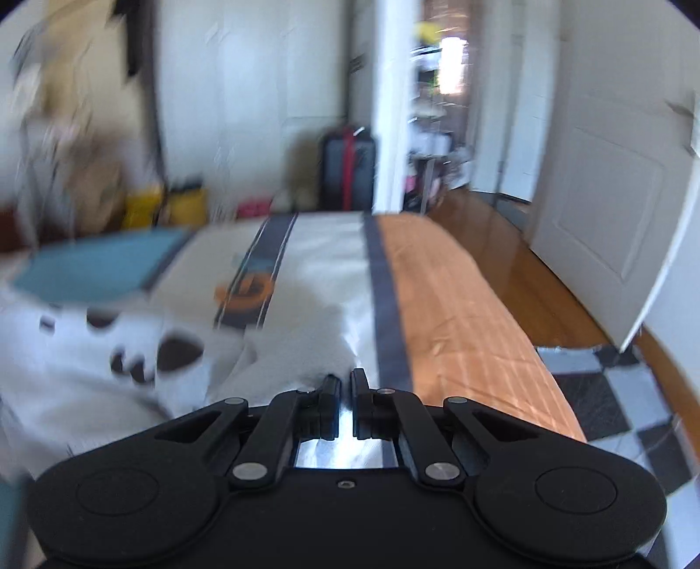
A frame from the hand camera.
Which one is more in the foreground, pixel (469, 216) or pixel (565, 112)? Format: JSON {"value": "pixel (565, 112)"}
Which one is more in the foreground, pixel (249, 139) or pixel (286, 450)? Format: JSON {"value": "pixel (286, 450)"}
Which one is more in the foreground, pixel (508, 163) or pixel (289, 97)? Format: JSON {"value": "pixel (289, 97)"}
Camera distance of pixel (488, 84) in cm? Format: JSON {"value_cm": 187}
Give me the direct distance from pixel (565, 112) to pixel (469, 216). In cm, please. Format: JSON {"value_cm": 94}
